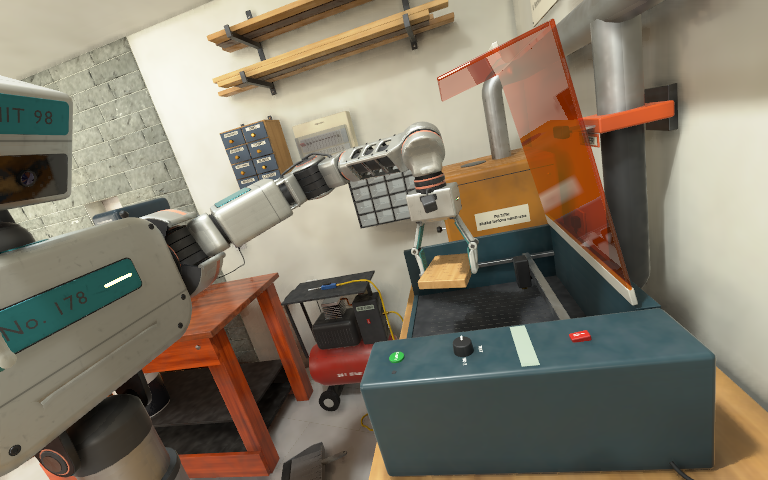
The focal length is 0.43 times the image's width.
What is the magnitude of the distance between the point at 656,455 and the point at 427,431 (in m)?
0.315

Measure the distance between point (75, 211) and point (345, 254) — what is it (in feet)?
6.366

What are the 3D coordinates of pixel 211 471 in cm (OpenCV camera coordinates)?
(-87.1, 116.9, 173.4)

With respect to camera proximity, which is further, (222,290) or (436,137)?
(222,290)

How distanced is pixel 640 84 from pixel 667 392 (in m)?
0.517

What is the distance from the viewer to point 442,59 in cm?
171.9

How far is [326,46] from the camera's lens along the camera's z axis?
155.0cm

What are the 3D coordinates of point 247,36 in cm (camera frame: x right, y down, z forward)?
(-67.6, -100.7, 170.1)

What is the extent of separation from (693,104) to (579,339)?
44.5cm

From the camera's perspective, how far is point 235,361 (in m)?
1.591

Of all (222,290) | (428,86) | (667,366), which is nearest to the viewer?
(667,366)

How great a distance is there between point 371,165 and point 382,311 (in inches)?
50.09

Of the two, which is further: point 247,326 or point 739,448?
point 247,326

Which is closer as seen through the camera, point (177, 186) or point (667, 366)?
point (667, 366)

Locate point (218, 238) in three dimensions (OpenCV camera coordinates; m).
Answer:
(-0.383, -0.003, 0.795)

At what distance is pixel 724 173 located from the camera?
0.536 meters

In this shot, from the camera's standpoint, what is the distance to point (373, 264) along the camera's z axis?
2139 millimetres

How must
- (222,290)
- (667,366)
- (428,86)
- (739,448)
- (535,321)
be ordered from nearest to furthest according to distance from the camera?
(667,366), (739,448), (535,321), (428,86), (222,290)

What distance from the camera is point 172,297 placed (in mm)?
677

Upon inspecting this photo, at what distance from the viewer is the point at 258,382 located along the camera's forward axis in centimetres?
196.9

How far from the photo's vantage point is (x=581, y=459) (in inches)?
19.67

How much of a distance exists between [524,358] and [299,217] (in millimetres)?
1811

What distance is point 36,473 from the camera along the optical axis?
2.135 metres
